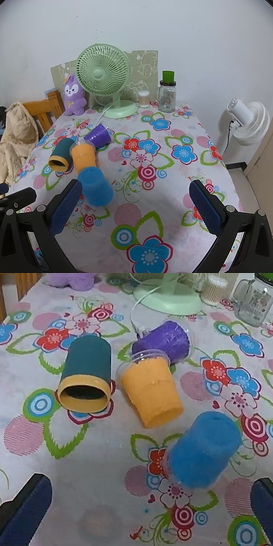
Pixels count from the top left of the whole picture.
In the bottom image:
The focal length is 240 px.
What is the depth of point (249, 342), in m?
0.51
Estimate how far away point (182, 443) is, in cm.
24.7
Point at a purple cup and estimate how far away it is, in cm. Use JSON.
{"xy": [165, 340], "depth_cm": 35.1}
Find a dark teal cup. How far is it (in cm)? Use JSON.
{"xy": [87, 374], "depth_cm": 28.1}
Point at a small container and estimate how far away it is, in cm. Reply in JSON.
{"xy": [214, 289], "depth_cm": 55.9}
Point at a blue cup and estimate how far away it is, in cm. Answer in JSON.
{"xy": [203, 454], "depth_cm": 22.5}
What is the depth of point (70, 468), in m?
0.26
